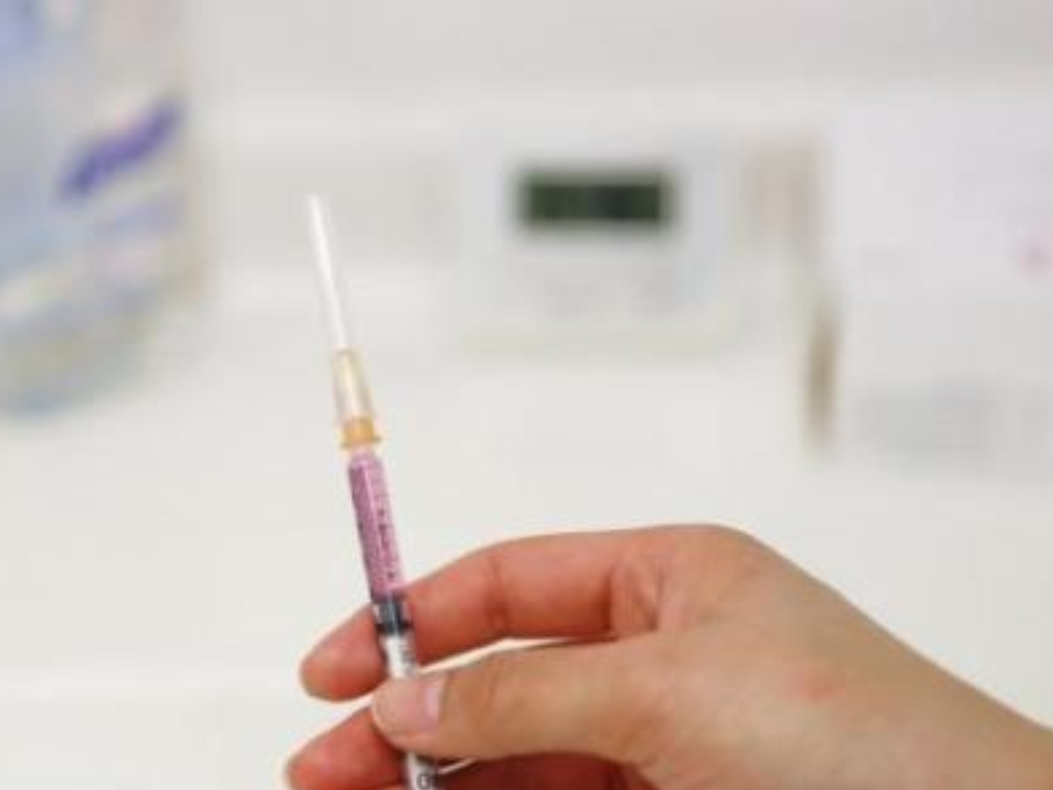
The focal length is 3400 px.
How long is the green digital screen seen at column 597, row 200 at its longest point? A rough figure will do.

Approximately 42 mm.

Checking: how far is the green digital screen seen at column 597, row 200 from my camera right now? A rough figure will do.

920 mm from the camera.

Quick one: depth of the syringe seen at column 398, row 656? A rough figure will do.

The depth is 682 mm.

